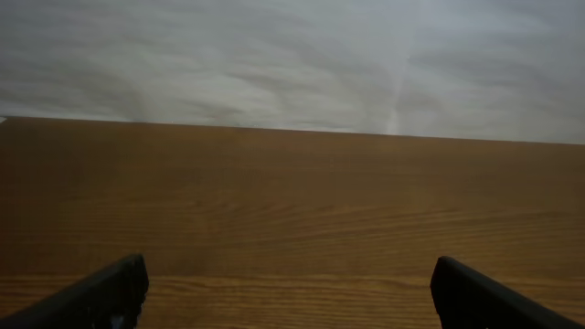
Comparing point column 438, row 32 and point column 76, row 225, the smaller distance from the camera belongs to point column 76, row 225.
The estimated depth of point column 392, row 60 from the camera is 0.587 m.
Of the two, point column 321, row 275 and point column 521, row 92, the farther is point column 521, row 92.
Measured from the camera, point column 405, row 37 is 0.565 m away.
